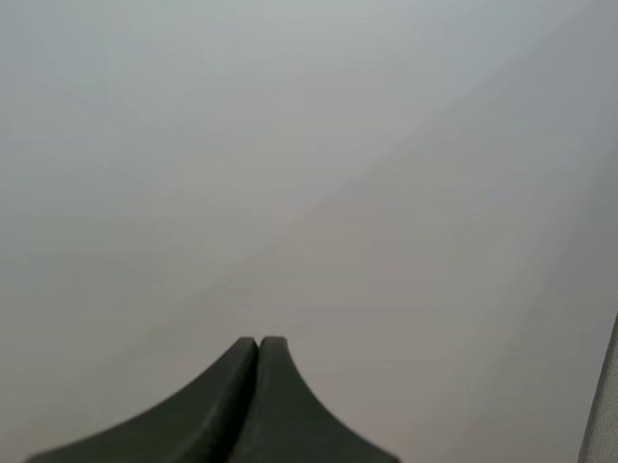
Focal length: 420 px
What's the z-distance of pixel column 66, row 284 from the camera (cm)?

35.1

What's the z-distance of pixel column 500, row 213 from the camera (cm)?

38.5

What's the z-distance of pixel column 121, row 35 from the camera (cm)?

31.1

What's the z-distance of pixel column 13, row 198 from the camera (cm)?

32.7

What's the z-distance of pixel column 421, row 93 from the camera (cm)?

34.8

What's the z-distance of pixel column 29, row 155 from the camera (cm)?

32.1

